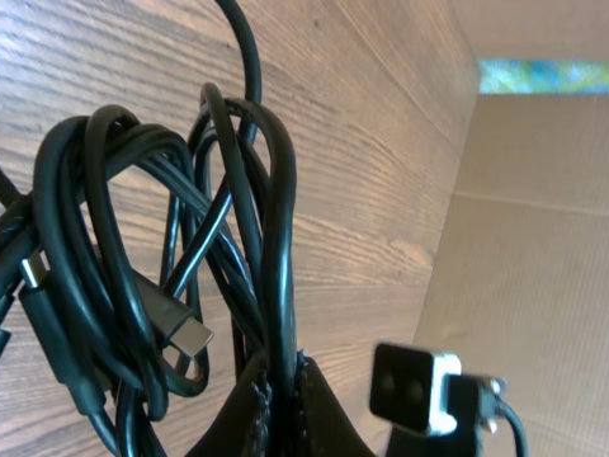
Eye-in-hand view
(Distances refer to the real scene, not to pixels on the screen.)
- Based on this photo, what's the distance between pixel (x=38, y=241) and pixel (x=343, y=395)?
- 61.6 centimeters
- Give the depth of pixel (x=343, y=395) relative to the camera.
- 63.7 centimeters
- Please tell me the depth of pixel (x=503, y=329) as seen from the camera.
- 78.9 centimeters
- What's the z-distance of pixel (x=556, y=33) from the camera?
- 67.5 centimeters
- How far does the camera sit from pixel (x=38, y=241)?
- 8.9 centimeters
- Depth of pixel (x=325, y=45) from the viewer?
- 41.2 centimeters
